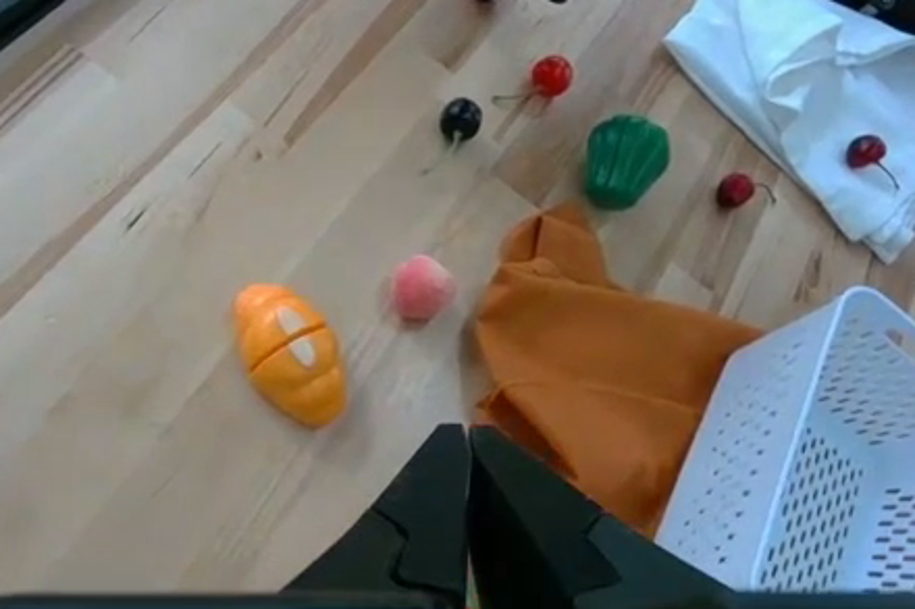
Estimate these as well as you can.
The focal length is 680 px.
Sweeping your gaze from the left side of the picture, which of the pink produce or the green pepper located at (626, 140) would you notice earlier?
The pink produce.

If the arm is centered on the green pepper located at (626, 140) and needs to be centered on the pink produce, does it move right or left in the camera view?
Left.

